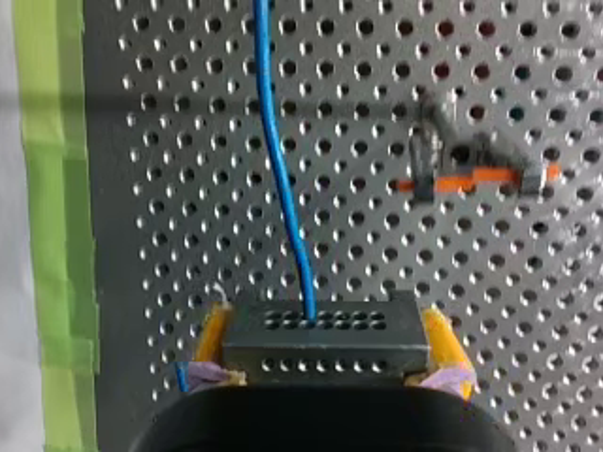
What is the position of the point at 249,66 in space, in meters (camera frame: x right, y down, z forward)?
(-0.028, -0.087, 0.314)

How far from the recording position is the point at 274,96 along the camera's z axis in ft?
1.03

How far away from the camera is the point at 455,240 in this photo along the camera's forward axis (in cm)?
32.0

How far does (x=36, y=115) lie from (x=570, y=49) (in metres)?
0.29

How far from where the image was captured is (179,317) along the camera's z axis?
369mm

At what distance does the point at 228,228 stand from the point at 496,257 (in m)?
0.16

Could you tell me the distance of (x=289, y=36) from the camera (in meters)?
0.30

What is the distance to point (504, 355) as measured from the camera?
1.101ft

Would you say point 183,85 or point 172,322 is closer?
point 183,85

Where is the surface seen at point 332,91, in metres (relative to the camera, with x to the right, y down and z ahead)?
(0.017, -0.072, 0.307)

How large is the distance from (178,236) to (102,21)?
0.413 feet

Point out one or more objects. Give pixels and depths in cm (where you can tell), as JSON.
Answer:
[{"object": "table", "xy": [577, 330], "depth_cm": 32.4}, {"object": "connector", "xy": [323, 349]}, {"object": "cable", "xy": [281, 177]}, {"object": "small grey clip", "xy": [423, 168], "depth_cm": 15.4}, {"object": "green tape", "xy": [59, 189], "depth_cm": 35.2}]

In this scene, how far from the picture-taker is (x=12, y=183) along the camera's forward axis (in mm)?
359

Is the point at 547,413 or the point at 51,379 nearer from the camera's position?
the point at 547,413

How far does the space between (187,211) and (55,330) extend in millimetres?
130

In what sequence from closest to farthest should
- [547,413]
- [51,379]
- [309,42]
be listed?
[309,42]
[547,413]
[51,379]

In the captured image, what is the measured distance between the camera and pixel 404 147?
1.023 ft

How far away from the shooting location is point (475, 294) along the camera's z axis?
327 mm
